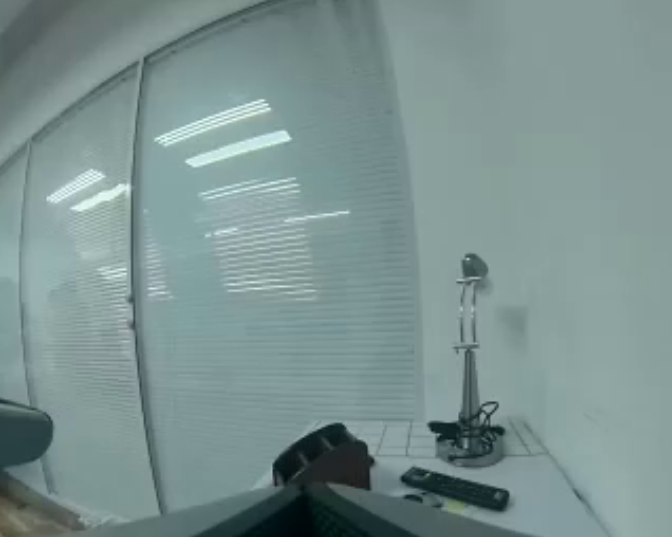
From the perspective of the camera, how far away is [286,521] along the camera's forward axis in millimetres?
72

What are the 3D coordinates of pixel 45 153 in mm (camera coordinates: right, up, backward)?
(-1728, 789, -1509)

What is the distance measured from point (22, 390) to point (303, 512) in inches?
96.13

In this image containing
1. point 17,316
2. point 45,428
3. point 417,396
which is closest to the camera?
point 45,428

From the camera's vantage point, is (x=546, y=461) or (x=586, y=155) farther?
(x=546, y=461)

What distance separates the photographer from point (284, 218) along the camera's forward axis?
3.445 ft

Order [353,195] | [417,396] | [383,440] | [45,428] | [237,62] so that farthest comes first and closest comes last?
[237,62] > [353,195] > [417,396] > [383,440] > [45,428]

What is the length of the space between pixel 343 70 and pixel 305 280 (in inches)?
29.18

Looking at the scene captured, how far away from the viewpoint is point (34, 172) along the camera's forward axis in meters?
1.527

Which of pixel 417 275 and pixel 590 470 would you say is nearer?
pixel 590 470

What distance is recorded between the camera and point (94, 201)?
4.292 ft

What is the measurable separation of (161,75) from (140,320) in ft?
3.703

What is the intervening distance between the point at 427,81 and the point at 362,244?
1.819ft

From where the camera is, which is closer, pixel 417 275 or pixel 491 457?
pixel 491 457

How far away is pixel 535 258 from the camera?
0.731 meters

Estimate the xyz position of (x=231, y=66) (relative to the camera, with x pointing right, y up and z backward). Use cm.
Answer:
(-40.3, 83.3, -119.3)

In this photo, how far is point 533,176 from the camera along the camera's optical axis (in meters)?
0.689

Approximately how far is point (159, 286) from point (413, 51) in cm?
122.6

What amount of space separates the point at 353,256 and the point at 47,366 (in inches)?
69.51

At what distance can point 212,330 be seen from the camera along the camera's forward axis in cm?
106.9

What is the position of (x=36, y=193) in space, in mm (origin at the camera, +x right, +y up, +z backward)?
(-1769, 538, -1489)

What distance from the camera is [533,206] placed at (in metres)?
0.710

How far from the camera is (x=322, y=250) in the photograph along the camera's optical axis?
100.7 cm
